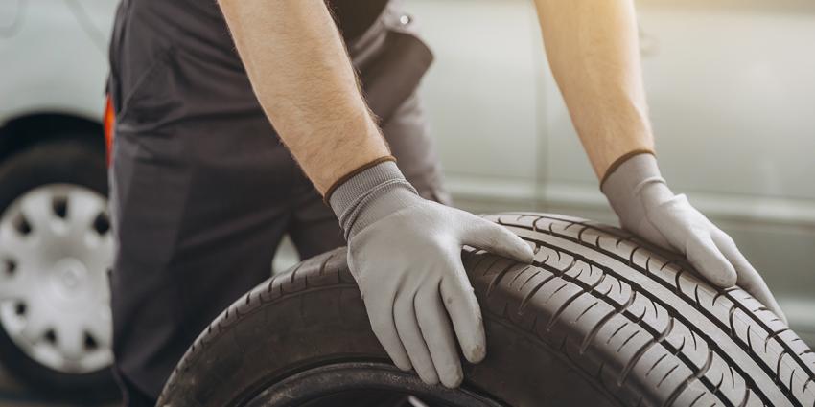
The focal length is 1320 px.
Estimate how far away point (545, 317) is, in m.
1.171
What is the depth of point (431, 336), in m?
1.169
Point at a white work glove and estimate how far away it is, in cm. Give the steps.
Location: (417, 270)
Edges: (371, 167), (461, 379)
Size in the image = sqrt((461 - 371)^2 + (379 - 167)^2) = 230 px
Actual size: about 20.9 cm
Distance from the camera = focal length * actual size / size in the image = 1320 * 20.9 / 230 = 119.9 cm
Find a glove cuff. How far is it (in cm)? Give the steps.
Location: (370, 196)
Edges: (337, 215), (404, 178)
Size in the image = sqrt((404 - 337)^2 + (215 - 178)^2) = 77 px
Actual size: about 7.2 cm
Distance from the camera = focal length * actual size / size in the image = 1320 * 7.2 / 77 = 123.4 cm
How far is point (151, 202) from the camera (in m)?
1.582
